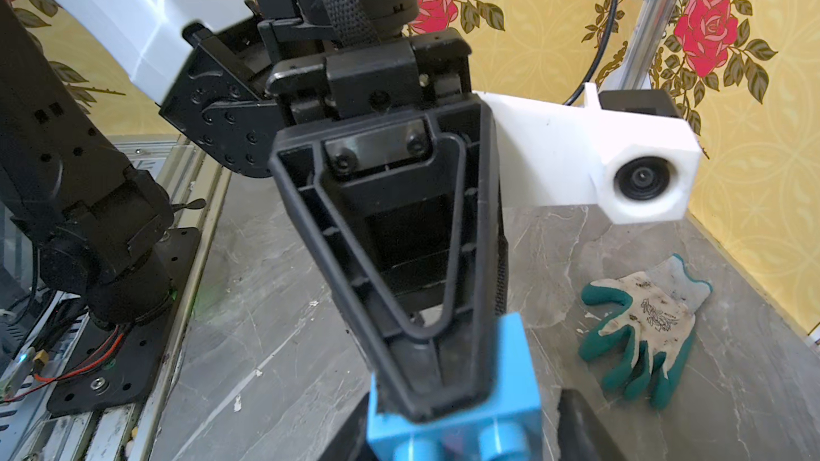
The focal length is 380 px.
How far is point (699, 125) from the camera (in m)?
0.64
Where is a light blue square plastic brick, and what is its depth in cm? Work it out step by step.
Pixel: (455, 448)
Opposite edges: (367, 440), (540, 400)
Size in the image = √((540 − 367)² + (440 − 400)²) = 178 px
Real size ≈ 3.4 cm
Depth = focal length × real size / size in the image = 380 × 3.4 / 178 = 7.3 cm
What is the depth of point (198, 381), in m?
0.36
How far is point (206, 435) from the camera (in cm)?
32.7
